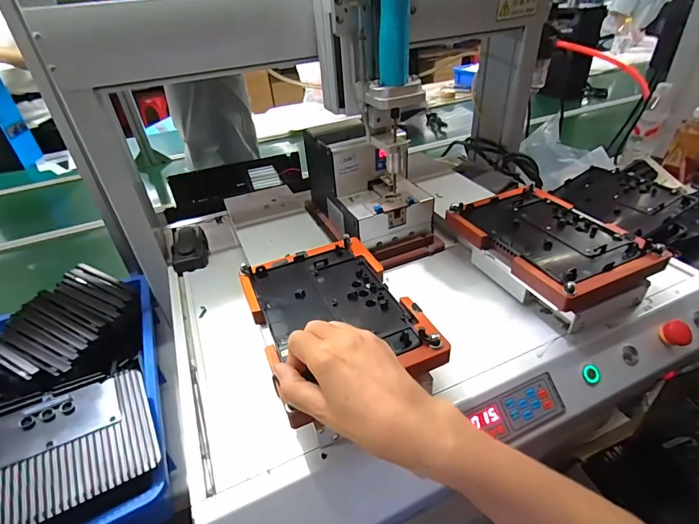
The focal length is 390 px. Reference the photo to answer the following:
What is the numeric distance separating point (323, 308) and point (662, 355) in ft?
1.282

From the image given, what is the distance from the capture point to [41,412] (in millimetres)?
431

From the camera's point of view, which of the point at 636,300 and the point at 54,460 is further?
the point at 636,300

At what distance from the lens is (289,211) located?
2.189 feet

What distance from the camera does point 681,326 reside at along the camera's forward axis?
43.9 cm

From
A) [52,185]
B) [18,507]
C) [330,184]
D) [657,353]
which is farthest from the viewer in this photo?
[52,185]

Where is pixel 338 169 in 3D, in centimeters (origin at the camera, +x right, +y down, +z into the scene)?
(-1.5, -13.3, 56.1)

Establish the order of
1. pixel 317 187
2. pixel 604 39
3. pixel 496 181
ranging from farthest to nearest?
pixel 604 39 → pixel 496 181 → pixel 317 187

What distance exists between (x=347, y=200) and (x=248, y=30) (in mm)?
261

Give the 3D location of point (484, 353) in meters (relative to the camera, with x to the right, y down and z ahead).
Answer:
(0.152, 0.103, 0.438)

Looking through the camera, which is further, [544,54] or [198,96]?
[198,96]

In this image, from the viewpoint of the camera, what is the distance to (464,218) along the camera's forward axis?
21.51 inches

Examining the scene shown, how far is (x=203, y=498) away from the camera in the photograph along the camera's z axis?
328 millimetres

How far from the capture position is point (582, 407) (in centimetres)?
40.7

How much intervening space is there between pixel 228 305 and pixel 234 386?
13.0 centimetres

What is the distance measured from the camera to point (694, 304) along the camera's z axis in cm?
47.5

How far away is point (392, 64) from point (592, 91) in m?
1.602

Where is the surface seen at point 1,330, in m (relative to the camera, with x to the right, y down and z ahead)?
(-0.487, 0.097, 0.547)

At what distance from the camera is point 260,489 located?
1.110 feet

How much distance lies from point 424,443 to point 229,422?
0.223m

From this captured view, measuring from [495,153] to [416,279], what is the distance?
1.207ft

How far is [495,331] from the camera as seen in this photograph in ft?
1.516
